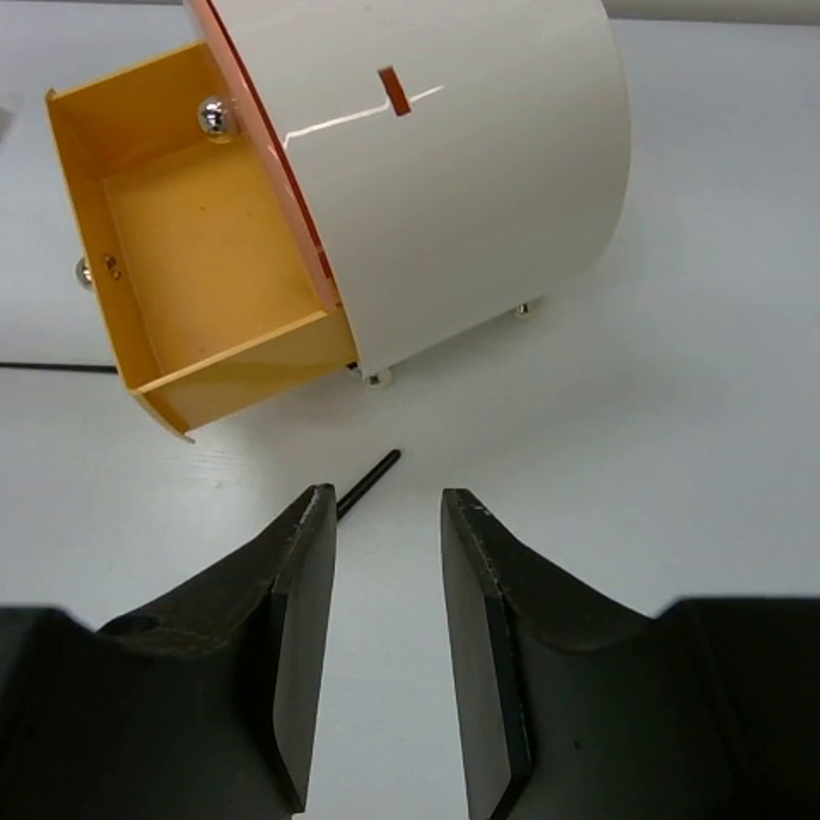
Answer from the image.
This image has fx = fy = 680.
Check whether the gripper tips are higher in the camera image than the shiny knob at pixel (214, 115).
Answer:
No
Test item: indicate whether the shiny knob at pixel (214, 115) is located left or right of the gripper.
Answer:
Left
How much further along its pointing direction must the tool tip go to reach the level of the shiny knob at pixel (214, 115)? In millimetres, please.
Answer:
Roughly 243 mm
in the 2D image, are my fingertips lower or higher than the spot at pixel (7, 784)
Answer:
Higher
